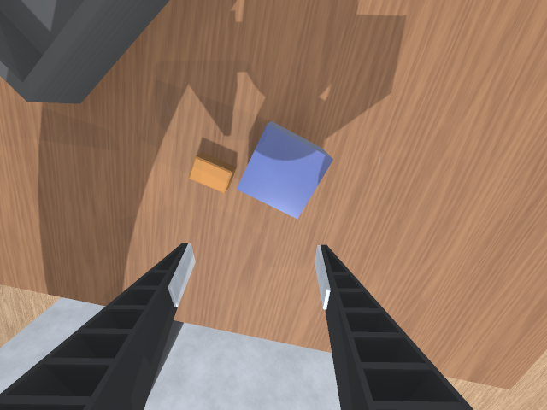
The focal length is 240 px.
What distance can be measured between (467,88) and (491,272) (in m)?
0.161

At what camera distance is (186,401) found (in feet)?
1.515

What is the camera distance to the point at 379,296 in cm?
23.1

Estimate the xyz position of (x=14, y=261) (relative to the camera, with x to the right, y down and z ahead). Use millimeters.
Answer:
(-254, 56, 237)

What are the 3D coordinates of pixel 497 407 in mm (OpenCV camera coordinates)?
(1203, 1092, 1298)

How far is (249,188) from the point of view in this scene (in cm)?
15.1

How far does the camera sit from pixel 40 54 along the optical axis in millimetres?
165

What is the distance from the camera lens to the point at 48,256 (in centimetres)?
23.3

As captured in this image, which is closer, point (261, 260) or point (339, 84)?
point (339, 84)

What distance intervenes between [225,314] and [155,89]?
0.699 ft

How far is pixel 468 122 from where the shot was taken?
0.172 meters

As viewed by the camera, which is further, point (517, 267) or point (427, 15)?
point (517, 267)

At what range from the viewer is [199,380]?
0.501 metres

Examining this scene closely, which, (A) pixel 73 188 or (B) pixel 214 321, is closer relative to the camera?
(A) pixel 73 188

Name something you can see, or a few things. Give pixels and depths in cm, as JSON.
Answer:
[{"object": "block", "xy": [212, 172], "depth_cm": 17.6}]

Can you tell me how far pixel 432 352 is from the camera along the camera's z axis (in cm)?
25.3

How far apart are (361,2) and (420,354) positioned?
0.188 meters

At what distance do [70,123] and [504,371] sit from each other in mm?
475
